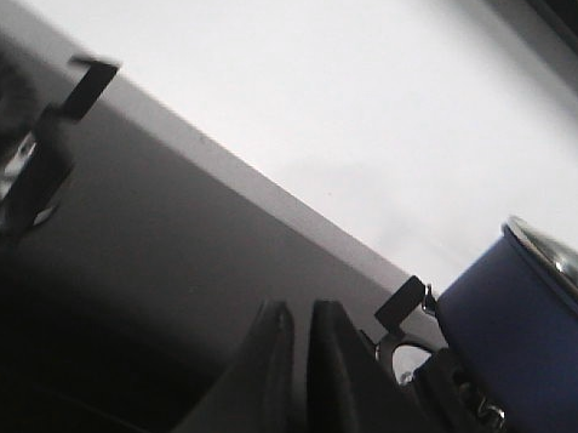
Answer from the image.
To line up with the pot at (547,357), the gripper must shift right.
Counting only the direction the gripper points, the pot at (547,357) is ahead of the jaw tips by 197 mm.
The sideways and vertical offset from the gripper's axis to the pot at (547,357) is 147 mm to the right and 155 mm down.
